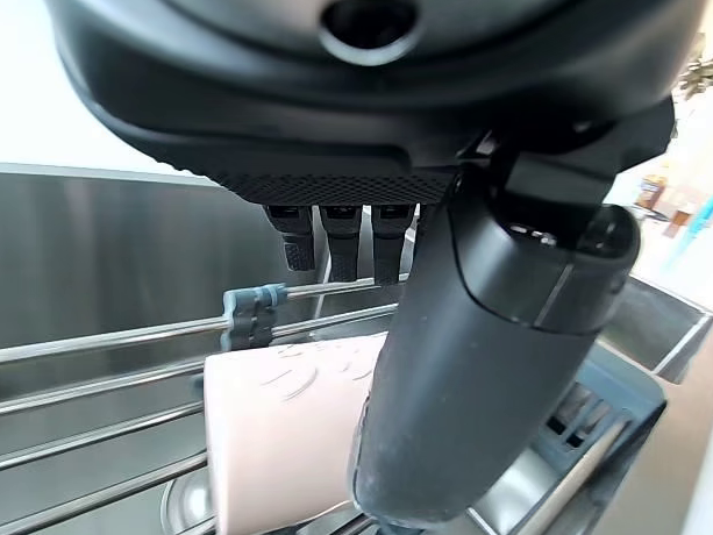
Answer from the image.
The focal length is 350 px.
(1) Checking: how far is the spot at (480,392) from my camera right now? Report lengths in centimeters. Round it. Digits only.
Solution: 5
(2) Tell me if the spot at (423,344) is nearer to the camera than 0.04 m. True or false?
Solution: false
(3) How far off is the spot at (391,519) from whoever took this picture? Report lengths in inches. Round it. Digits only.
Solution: 3
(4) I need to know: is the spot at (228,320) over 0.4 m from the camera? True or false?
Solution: false
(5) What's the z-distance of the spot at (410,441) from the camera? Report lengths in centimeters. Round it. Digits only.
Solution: 6
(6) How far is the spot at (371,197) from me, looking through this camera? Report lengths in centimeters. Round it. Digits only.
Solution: 8
